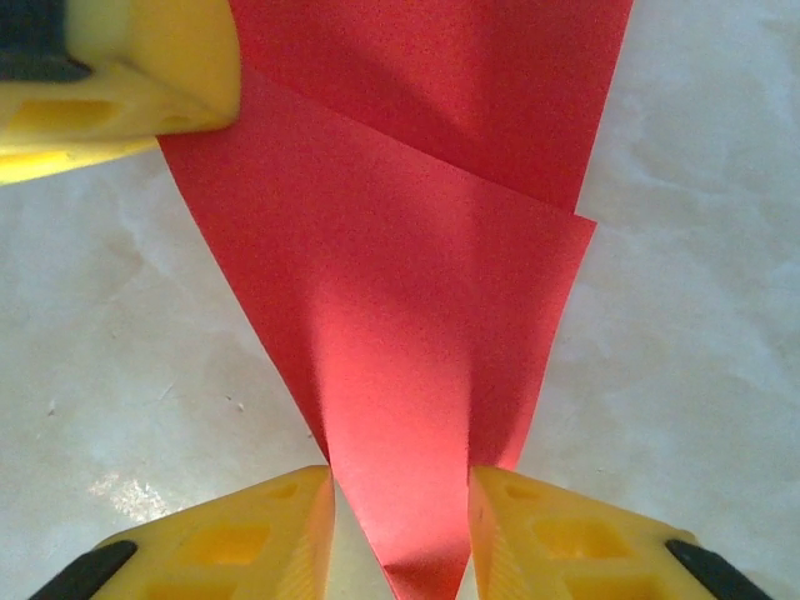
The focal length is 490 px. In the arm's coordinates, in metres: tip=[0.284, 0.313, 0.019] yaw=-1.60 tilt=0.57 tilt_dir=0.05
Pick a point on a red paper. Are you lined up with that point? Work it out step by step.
Red paper: at (401, 284)
Where the gripper would land: (405, 480)
Gap right in the image: about 0.000 m
Gap up in the image: about 0.041 m
Image right, in the arm's axes = (cos(yaw), sin(yaw)) = (cos(-1.60), sin(-1.60)) = (-0.029, -1.000)
Image up, in the arm's axes = (-sin(yaw), cos(yaw)) = (1.000, -0.029)
Move = gap right * image right + gap up * image up = 0.000 * (-0.029, -1.000) + 0.041 * (1.000, -0.029) = (0.041, -0.001) m
New position = tip + move = (0.284, 0.313) + (0.041, -0.001) = (0.325, 0.312) m
Distance to move = sqrt(0.041^2 + (-0.001)^2) = 0.041 m
Lined up (within 0.02 m)? 0.041 >= 0.02, so no
